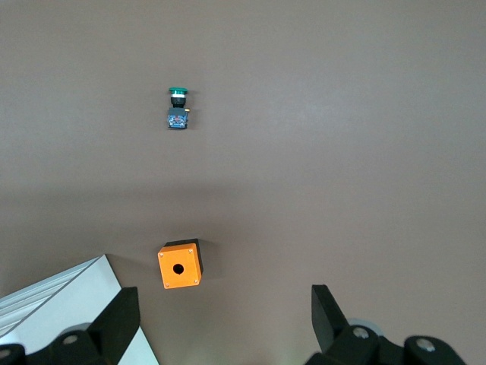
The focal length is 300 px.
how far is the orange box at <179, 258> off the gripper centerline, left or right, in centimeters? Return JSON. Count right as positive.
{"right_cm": -11.5}
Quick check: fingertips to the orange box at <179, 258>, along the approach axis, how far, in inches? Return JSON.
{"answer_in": 16.0}
